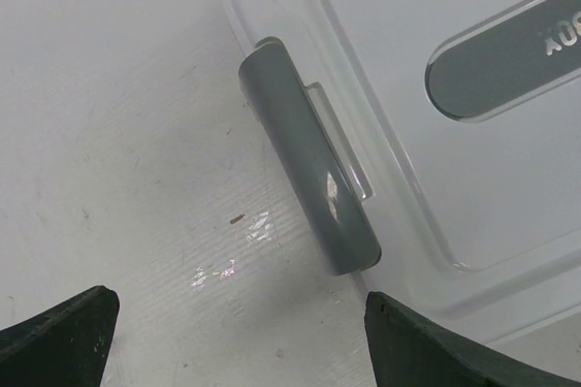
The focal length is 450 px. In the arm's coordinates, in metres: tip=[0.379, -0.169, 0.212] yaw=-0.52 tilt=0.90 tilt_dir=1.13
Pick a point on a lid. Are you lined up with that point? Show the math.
Lid: pixel (509, 98)
Going straight down, the gripper lands at: (275, 272)
Gap right in the picture ≈ 0.172 m
Gap up in the picture ≈ 0.131 m
Picture right, in the arm's axes = (cos(yaw), sin(yaw)) = (cos(-0.52), sin(-0.52)) = (0.868, -0.497)
Picture up, in the arm's axes = (-sin(yaw), cos(yaw)) = (0.497, 0.868)
Move = gap right × picture right + gap up × picture up = 0.172 × (0.868, -0.497) + 0.131 × (0.497, 0.868) = (0.214, 0.028) m
Target = tip + move = (0.379, -0.169) + (0.214, 0.028) = (0.593, -0.141) m
Length of the move = √(0.214² + 0.028²) = 0.216 m
Lined up (within 0.02 m)? 0.216 ≥ 0.02, so no
